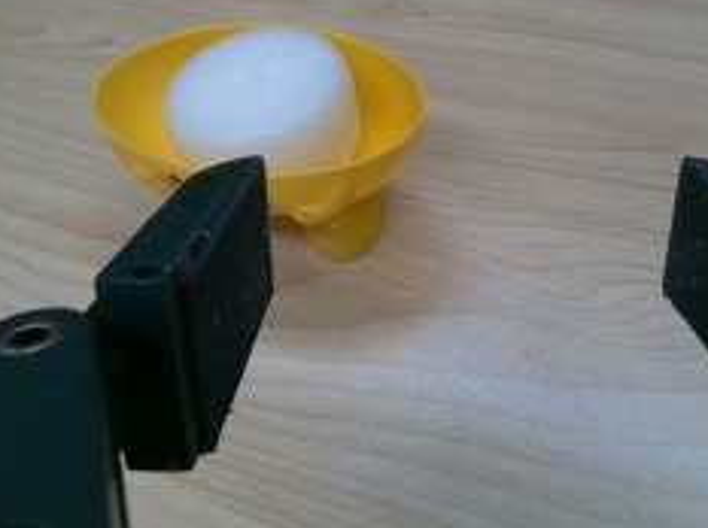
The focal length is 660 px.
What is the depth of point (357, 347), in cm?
22.2
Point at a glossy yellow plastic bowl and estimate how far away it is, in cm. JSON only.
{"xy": [387, 119], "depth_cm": 23.4}
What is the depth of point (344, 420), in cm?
20.7
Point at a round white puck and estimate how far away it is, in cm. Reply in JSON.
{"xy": [268, 98], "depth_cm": 21.3}
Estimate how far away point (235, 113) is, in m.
0.210
